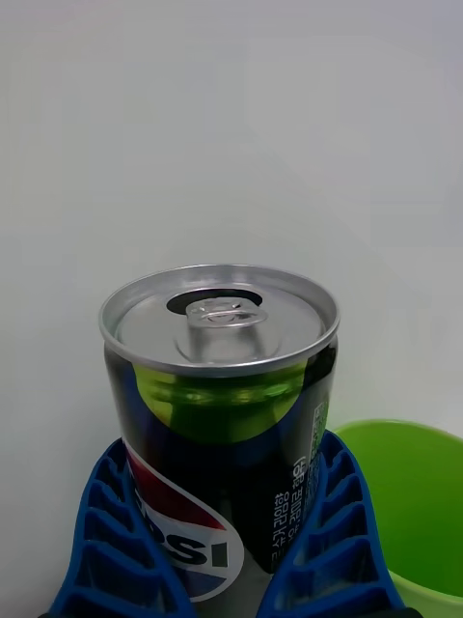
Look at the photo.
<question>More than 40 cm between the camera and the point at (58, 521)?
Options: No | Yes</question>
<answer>No</answer>
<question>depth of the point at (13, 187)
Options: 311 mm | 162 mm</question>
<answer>162 mm</answer>
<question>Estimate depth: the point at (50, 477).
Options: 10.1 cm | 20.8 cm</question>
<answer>20.8 cm</answer>
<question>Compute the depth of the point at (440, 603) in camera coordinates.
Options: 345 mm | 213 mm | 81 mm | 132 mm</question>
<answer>213 mm</answer>
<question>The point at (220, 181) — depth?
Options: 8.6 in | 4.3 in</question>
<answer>8.6 in</answer>
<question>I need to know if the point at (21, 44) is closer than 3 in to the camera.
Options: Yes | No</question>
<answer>No</answer>
